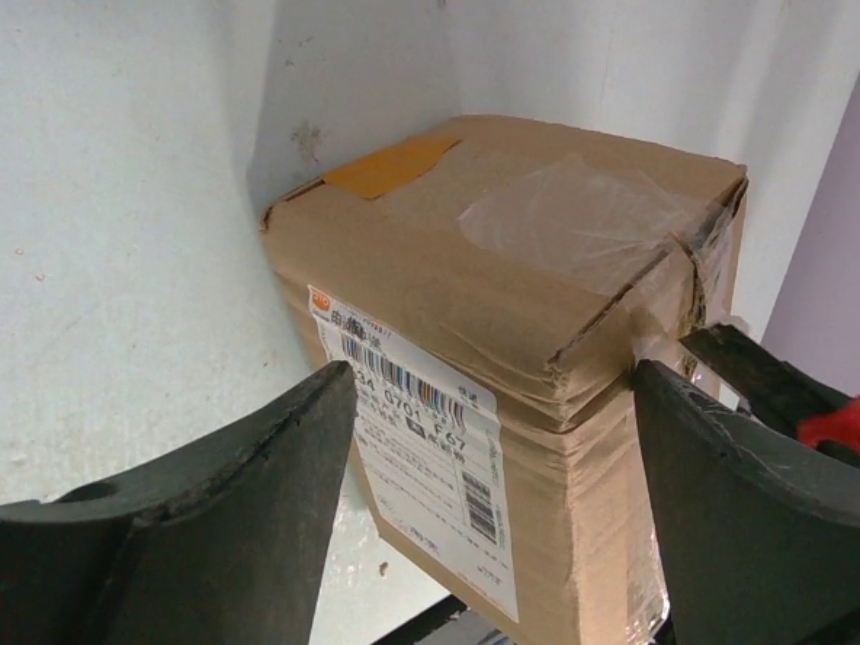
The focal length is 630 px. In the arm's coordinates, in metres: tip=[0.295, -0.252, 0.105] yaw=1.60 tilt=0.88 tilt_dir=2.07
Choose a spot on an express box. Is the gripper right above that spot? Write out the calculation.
Express box: pixel (509, 253)
Going straight down, the gripper lands at: (493, 372)
Offset right in the picture ≈ 0.019 m
Offset up in the picture ≈ 0.019 m
Picture right, in the arm's axes = (cos(yaw), sin(yaw)) = (cos(1.60), sin(1.60)) = (-0.029, 1.000)
Picture up, in the arm's axes = (-sin(yaw), cos(yaw)) = (-1.000, -0.029)
Move = offset right × picture right + offset up × picture up = 0.019 × (-0.029, 1.000) + 0.019 × (-1.000, -0.029) = (-0.020, 0.018) m
Goal = tip + move = (0.295, -0.252) + (-0.020, 0.018) = (0.275, -0.234) m
Length of the move = √((-0.020)² + 0.018²) = 0.027 m
Lined up (within 0.02 m)? 0.027 ≥ 0.02, so no
